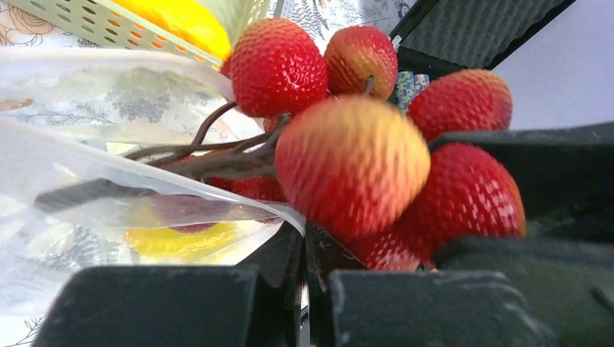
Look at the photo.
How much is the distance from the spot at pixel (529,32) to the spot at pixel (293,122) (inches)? 25.5in
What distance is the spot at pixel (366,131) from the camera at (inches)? 3.4in
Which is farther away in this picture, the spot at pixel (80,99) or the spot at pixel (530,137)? The spot at pixel (80,99)
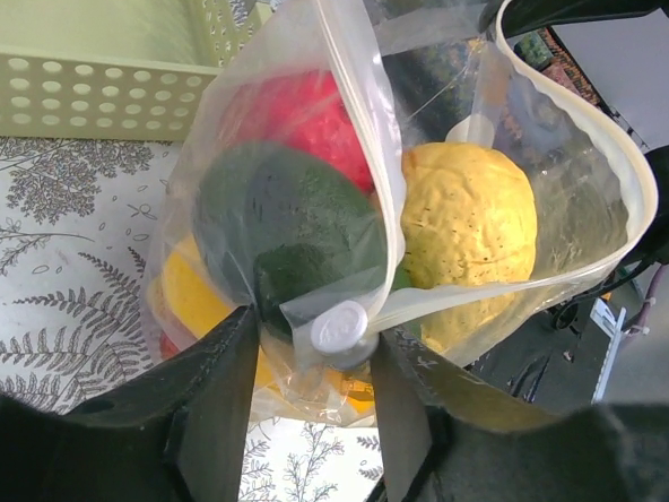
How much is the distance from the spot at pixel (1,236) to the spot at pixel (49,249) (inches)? 1.0in
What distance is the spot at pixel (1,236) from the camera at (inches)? 10.4in
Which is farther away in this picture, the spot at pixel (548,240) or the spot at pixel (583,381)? The spot at pixel (583,381)
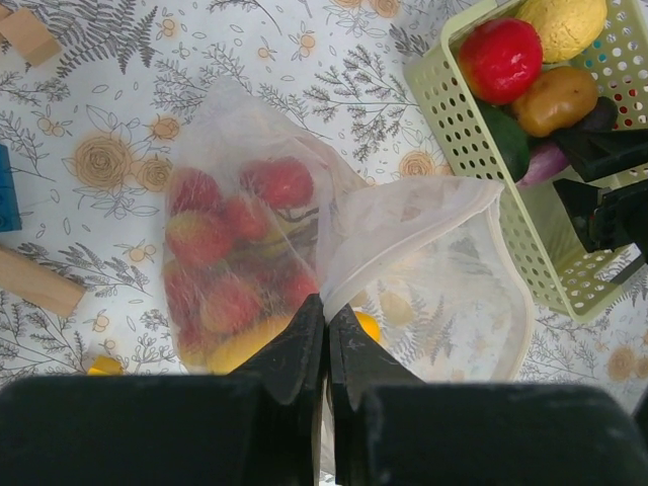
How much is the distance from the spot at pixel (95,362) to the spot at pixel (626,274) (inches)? 19.0in
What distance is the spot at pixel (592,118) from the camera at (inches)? 17.0in
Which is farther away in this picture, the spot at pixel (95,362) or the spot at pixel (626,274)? The spot at pixel (626,274)
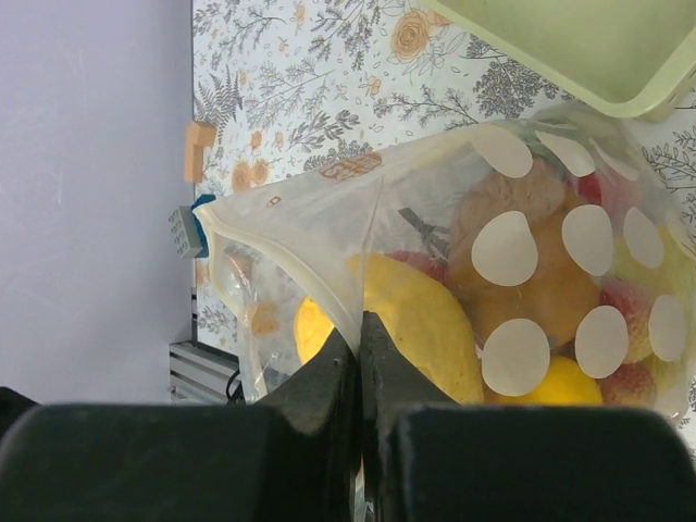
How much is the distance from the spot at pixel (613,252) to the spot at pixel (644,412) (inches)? 6.8in
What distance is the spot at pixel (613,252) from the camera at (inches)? 7.2in
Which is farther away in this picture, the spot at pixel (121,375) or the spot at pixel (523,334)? The spot at pixel (121,375)
